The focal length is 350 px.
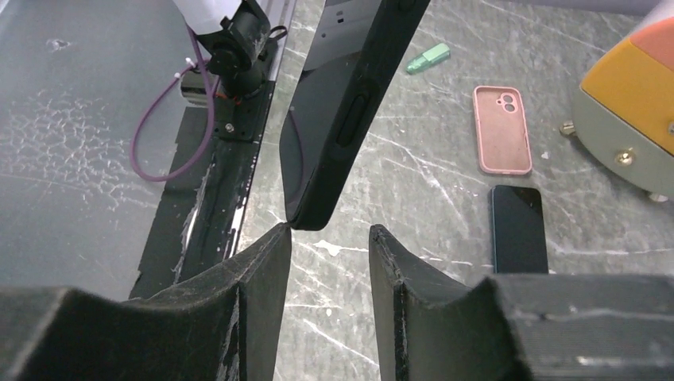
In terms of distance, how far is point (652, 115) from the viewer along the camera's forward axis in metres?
0.409

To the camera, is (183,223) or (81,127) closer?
(183,223)

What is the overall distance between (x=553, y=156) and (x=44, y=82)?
81.4cm

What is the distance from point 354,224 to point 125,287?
0.308 meters

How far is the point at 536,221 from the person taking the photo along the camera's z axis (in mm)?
480

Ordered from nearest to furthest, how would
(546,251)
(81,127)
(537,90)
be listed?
1. (546,251)
2. (81,127)
3. (537,90)

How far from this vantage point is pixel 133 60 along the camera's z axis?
1.866ft

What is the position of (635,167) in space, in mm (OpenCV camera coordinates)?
(400, -29, 466)

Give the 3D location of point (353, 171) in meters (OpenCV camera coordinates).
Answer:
(0.015, -0.026, 0.509)

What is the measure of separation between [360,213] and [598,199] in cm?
35.2

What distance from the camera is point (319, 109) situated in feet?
0.409

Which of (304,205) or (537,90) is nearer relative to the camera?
(304,205)

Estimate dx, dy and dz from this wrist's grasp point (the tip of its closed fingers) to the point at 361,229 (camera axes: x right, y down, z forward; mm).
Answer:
(31, 38, 328)

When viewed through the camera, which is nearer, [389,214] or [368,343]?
[368,343]

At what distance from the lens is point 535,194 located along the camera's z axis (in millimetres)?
494

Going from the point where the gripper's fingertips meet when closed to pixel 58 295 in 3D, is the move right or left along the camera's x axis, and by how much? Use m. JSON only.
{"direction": "left", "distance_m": 0.022}

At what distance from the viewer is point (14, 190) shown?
1.584 feet

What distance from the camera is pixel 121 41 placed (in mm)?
583

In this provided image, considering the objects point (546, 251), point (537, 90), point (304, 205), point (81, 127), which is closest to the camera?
point (304, 205)

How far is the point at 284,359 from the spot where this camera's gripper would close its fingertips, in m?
0.333

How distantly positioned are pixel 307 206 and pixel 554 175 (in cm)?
51.5

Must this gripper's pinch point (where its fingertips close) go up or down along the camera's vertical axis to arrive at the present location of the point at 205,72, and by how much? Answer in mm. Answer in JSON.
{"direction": "up", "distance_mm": 171}

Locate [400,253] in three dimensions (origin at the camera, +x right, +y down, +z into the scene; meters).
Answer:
(0.017, 0.020, 0.106)

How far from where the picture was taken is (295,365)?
41.4cm

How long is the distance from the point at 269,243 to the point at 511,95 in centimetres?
56.4

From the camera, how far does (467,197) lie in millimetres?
499

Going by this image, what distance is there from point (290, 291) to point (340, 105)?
1.258ft
